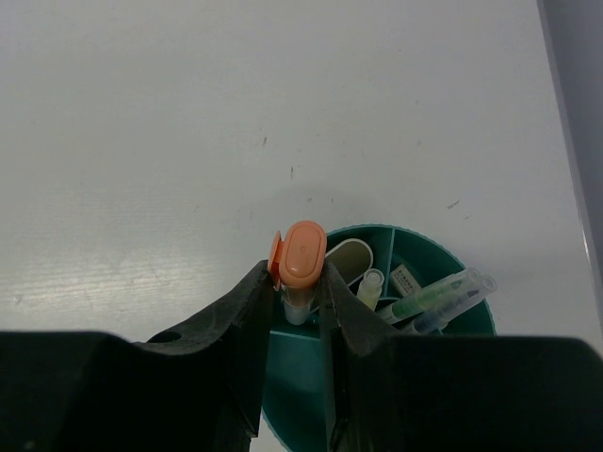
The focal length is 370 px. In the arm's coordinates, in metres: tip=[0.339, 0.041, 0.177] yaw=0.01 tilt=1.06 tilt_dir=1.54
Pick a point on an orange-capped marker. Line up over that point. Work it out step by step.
Orange-capped marker: pixel (296, 261)
Where the gripper would land: (295, 270)
Offset right in the image ≈ 0.000 m
Offset up in the image ≈ 0.002 m
Image right, in the arm's axes = (cos(yaw), sin(yaw)) = (cos(0.01), sin(0.01)) = (1.000, 0.010)
Image up, in the arm's axes = (-sin(yaw), cos(yaw)) = (-0.010, 1.000)
Move = offset right × image right + offset up × image up = 0.000 × (1.000, 0.010) + 0.002 × (-0.010, 1.000) = (0.000, 0.002) m
Goal = tip + move = (0.339, 0.041) + (0.000, 0.002) = (0.339, 0.043) m
Distance to move = √(0.000² + 0.002²) = 0.002 m
Lined up before moving (within 0.02 m)? 0.002 < 0.02, so yes
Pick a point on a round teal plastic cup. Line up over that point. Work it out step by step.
Round teal plastic cup: pixel (294, 388)
Where the gripper would land: (295, 270)
Offset right in the image ≈ 0.003 m
Offset up in the image ≈ -0.078 m
Image right, in the arm's axes = (cos(yaw), sin(yaw)) = (cos(0.01), sin(0.01)) = (1.000, 0.010)
Image up, in the arm's axes = (-sin(yaw), cos(yaw)) = (-0.010, 1.000)
Move = offset right × image right + offset up × image up = 0.003 × (1.000, 0.010) + (-0.078) × (-0.010, 1.000) = (0.004, -0.078) m
Goal = tip + move = (0.339, 0.041) + (0.004, -0.078) = (0.343, -0.037) m
Distance to move = √(0.004² + (-0.078)²) = 0.078 m
Lined up before moving (within 0.02 m)? 0.078 ≥ 0.02, so no
